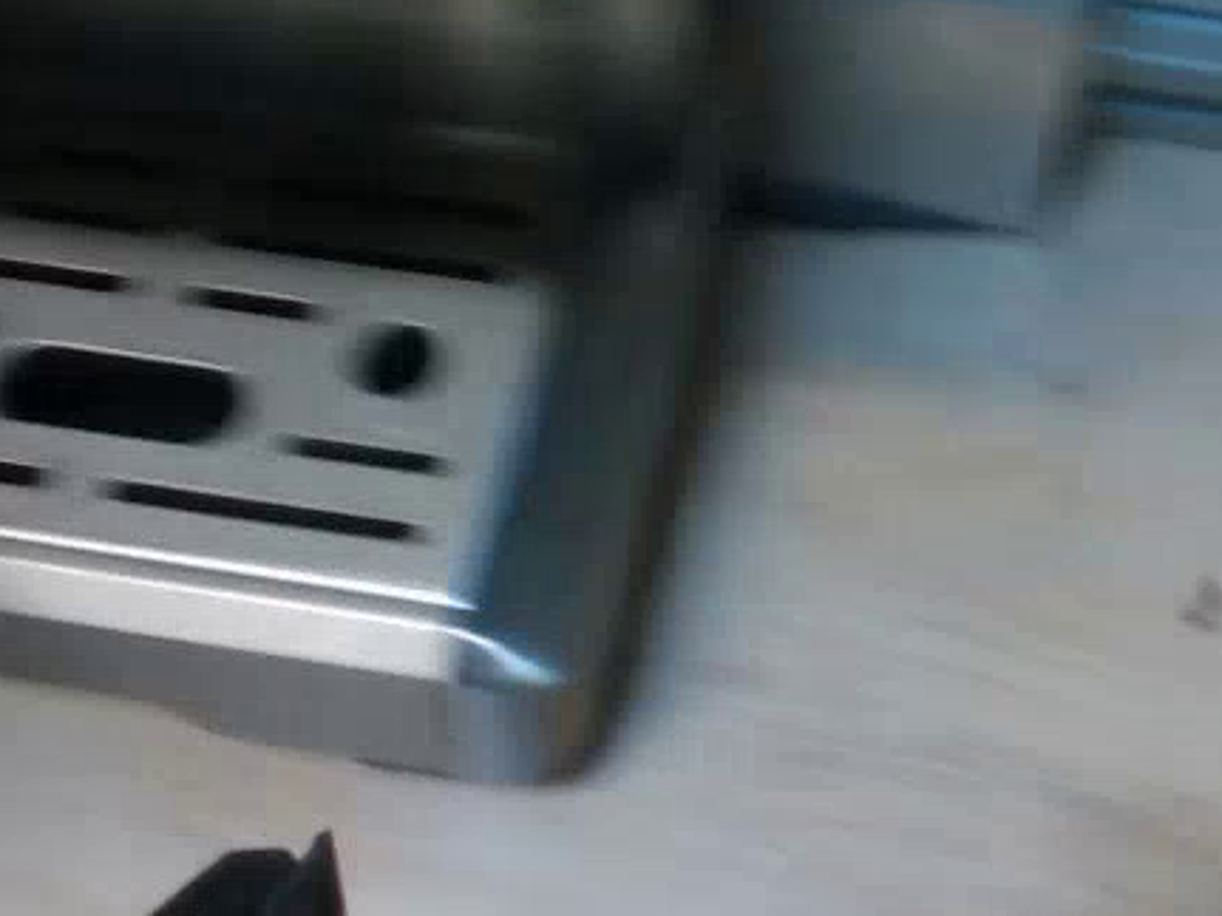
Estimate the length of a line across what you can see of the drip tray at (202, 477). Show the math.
True size ≈ 10.5 cm
Opposite edges: (215, 723), (263, 252)
Apparent size = √((263 − 215)² + (723 − 252)²) = 473 px
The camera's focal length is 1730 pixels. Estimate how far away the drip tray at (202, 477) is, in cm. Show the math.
Depth = focal length × true size ÷ apparent size = 1730 × 10.5 ÷ 473 = 38.4 cm
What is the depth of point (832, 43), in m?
0.394
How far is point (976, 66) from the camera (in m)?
0.391
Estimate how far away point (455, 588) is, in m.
0.350
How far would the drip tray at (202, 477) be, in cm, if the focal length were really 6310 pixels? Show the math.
Depth = focal length × true size ÷ apparent size = 6310 × 10.5 ÷ 473 = 140.1 cm
